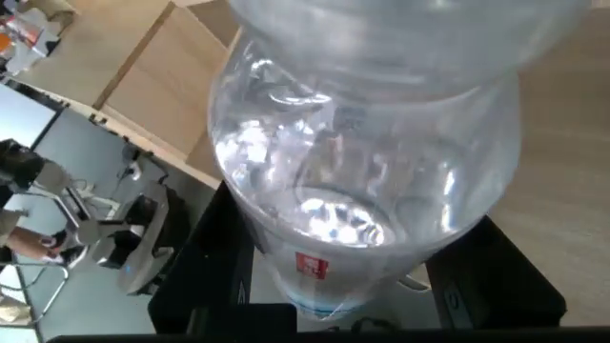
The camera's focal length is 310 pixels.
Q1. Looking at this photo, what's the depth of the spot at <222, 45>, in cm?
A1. 83.8 cm

